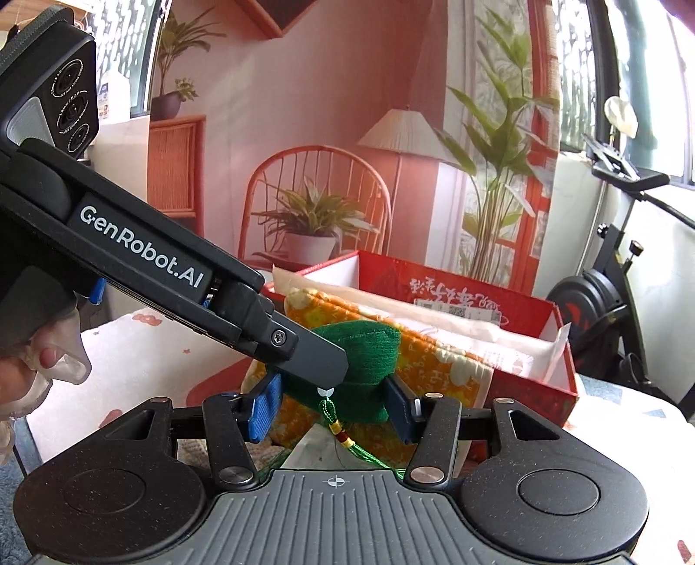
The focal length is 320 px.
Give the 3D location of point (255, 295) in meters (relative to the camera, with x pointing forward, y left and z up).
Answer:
(0.090, 0.022, 0.002)

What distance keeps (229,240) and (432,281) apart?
0.676 meters

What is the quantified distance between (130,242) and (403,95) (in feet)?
2.974

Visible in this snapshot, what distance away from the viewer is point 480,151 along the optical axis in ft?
2.571

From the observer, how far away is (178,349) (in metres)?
0.437

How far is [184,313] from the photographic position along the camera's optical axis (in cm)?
7.7

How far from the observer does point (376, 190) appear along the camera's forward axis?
0.856 m

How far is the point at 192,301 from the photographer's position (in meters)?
0.078

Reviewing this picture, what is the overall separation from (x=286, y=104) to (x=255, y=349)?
2.858ft

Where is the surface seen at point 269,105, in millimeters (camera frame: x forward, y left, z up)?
(770, 173, 552)

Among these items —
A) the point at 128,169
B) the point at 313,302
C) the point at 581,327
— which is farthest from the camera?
the point at 128,169

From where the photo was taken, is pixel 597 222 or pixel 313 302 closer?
pixel 313 302

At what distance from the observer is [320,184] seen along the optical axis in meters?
0.856

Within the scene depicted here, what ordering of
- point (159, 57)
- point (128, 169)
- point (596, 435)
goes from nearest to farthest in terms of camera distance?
point (596, 435) < point (159, 57) < point (128, 169)

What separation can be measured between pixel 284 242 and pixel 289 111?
15.13 inches

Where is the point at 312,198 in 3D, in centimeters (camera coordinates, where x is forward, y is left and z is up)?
(87.5, 5.3, 29.4)

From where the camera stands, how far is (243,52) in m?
0.702

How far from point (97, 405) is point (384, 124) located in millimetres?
882

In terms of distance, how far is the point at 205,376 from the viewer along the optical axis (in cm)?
39.0

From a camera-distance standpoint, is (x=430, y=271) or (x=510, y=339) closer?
(x=510, y=339)

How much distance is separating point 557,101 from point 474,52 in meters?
0.308

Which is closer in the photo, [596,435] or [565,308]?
[596,435]

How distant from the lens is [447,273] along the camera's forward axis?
44.5 centimetres
